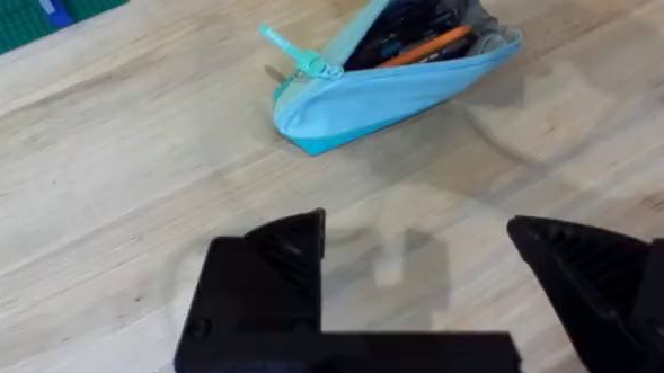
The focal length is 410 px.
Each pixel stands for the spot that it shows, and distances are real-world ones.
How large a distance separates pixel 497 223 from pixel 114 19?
0.436 metres

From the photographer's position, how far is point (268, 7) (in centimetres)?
42.7

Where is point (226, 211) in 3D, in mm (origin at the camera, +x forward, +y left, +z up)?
(389, 101, -24)

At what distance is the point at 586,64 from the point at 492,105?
0.126 m

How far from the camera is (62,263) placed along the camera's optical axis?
36.4 centimetres

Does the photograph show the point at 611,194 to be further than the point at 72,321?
Yes

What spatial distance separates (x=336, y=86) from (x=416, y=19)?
5.46 inches

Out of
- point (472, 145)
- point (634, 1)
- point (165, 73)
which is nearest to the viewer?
point (165, 73)

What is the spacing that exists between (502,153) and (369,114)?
0.157 metres

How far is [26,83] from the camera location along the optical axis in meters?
0.385

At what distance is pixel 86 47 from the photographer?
0.397 metres

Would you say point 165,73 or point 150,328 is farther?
point 165,73

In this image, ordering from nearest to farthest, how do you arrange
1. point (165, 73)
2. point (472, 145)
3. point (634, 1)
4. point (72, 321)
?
point (72, 321) → point (165, 73) → point (472, 145) → point (634, 1)

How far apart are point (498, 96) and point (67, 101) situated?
435 mm

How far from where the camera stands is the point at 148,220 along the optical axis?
1.243ft

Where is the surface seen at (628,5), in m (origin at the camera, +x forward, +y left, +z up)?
(0.483, -0.344, 0.210)

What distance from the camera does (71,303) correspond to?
359 mm

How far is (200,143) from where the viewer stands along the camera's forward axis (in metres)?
0.396

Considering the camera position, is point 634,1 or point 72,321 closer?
point 72,321

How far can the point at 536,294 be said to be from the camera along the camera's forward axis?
1.357ft

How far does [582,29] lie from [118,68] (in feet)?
1.641

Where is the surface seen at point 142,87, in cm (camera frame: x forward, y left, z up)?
(39.8, 18.5, 9.7)

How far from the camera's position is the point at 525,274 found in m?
0.415
